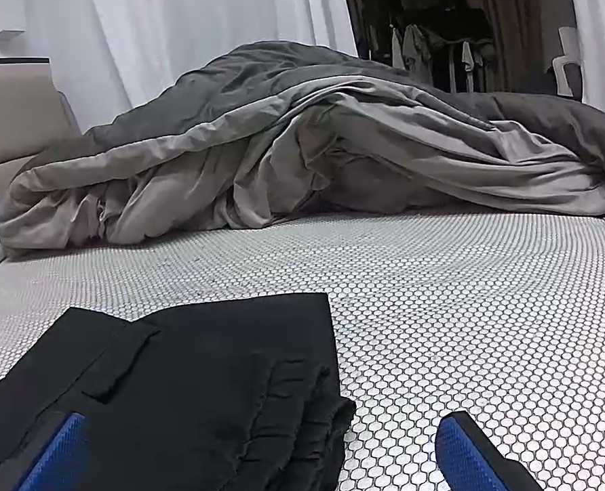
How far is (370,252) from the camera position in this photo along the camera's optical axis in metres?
0.546

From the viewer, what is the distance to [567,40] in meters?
1.480

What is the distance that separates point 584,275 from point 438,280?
182 mm

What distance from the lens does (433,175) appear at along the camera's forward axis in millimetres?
662

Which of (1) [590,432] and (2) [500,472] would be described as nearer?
(2) [500,472]

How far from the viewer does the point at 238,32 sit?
5.022ft

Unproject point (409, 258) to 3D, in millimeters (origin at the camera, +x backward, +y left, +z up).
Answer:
(-511, -135, -14)

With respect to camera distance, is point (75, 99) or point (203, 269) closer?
point (203, 269)

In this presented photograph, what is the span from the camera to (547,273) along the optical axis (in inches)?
16.28

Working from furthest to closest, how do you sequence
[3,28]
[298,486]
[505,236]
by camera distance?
[3,28] > [505,236] > [298,486]

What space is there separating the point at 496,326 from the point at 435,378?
9.3 centimetres

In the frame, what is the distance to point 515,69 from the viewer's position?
274.0 centimetres

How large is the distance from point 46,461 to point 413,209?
2.339 ft

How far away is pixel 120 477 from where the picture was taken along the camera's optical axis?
0.193m

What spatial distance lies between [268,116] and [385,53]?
8.831 feet

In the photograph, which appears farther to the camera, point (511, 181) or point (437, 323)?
point (511, 181)

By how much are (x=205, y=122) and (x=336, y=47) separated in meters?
1.097

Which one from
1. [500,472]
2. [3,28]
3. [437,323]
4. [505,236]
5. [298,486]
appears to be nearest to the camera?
[500,472]

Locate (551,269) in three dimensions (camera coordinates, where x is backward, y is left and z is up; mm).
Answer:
(-425, -297, -20)

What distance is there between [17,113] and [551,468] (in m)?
1.787

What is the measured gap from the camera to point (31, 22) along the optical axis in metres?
1.362

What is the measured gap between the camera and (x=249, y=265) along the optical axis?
1.823ft

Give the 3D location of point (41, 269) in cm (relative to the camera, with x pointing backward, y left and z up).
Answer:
(-65.2, 47.8, -3.5)
